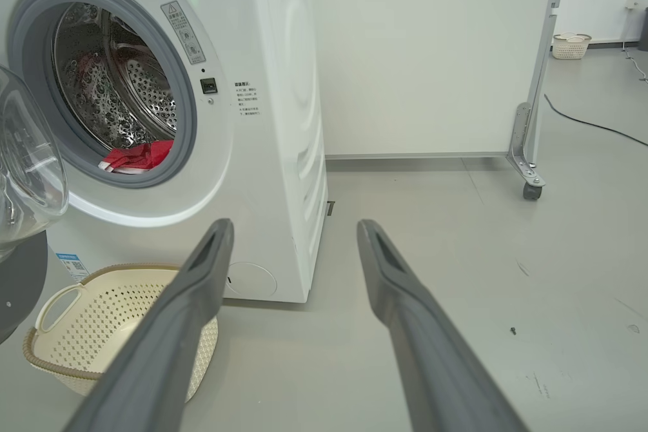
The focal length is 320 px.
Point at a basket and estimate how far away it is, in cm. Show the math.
Location: (71, 349)
Opposite edges: (49, 372), (128, 265)
Size in pixels = √((128 - 49)² + (372 - 265)²) = 133 px
Real size ≈ 22.2 cm
Distance from the camera = focal length · real size / size in pixels = 320 · 22.2 / 133 = 53.4 cm
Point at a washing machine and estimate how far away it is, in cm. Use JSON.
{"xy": [220, 58], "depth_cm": 39.2}
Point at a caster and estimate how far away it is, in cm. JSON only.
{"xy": [530, 191], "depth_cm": 77.9}
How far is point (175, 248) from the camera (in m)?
0.590
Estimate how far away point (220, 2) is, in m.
0.362
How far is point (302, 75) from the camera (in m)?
0.563
